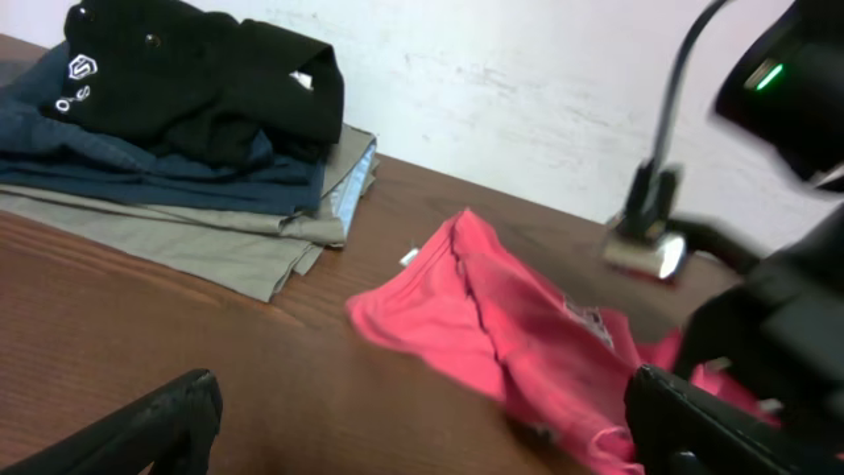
Q1. How far back from the lens is the cloth near 194,70 in cm?
A1. 36.3 centimetres

Q2. How far is the cloth near 194,70 displaced sideways from the gripper fingers in cm?
A2. left: 19.8 centimetres

Q3. In this image, is the navy garment near 62,158 less than 70 centimetres from the tips of the fingers?
A3. yes

